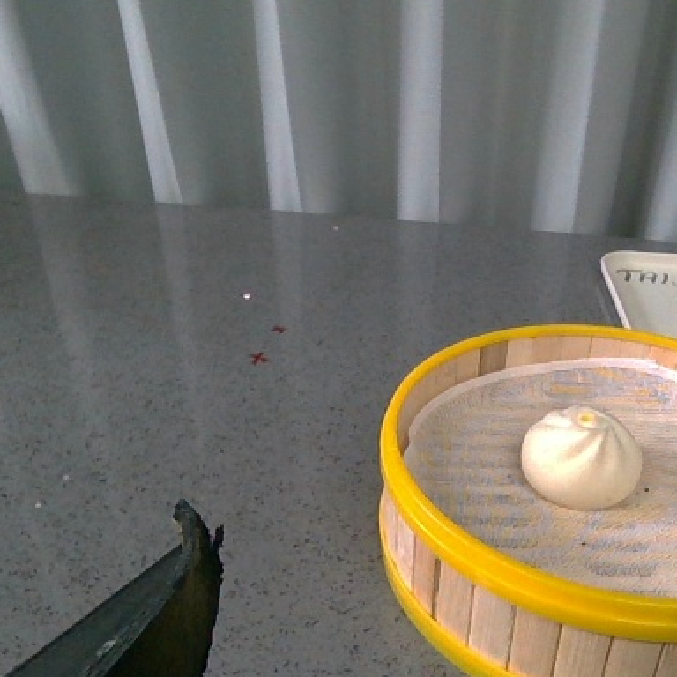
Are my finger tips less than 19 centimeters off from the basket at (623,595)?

Yes.

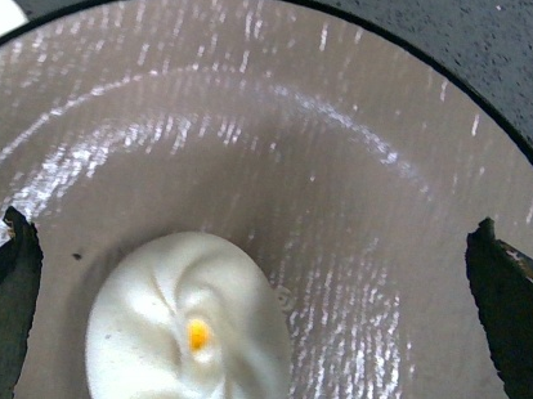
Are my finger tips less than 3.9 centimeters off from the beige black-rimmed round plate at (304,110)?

No.

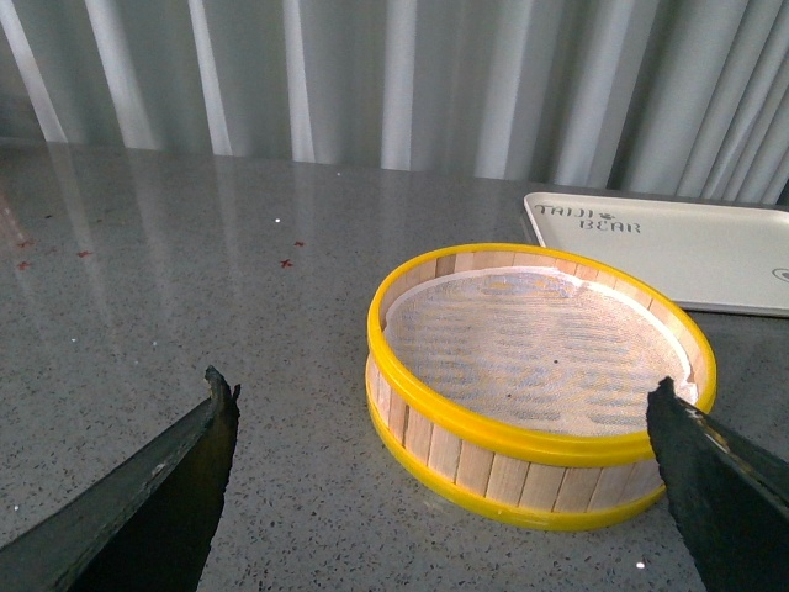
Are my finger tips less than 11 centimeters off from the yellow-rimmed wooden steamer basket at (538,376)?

No.

